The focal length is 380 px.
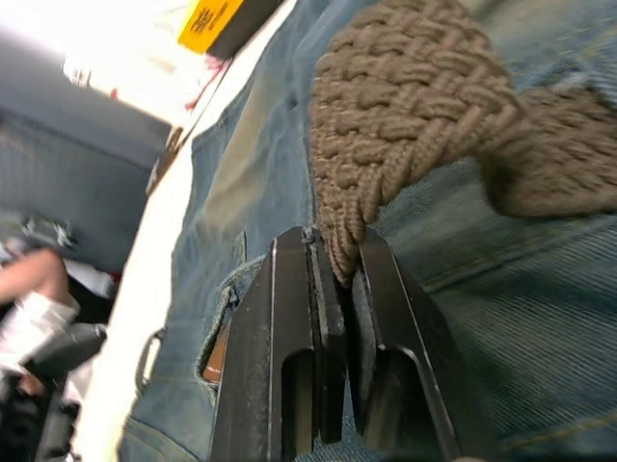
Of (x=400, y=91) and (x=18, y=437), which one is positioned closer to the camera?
(x=400, y=91)

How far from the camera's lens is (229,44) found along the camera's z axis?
22.26 inches

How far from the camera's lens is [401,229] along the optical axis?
0.457 ft

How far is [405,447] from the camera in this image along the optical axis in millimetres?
60

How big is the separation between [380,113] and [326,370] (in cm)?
4.7

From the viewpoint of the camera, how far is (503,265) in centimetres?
10.0

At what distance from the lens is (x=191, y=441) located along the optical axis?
249 mm

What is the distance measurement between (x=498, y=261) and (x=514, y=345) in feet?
0.071

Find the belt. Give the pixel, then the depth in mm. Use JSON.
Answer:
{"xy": [405, 126], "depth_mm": 68}

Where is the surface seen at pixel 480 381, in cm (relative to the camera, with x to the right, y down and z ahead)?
(4.4, 4.0, 9.6)

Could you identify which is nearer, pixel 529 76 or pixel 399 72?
pixel 399 72

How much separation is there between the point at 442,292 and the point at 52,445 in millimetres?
236

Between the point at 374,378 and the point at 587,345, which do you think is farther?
the point at 587,345

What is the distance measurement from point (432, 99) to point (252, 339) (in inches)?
2.03

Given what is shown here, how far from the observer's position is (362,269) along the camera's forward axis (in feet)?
0.226

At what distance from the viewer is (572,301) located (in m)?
0.086

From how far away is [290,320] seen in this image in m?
0.062

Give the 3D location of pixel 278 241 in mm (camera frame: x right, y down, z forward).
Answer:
(-6, 3, 79)
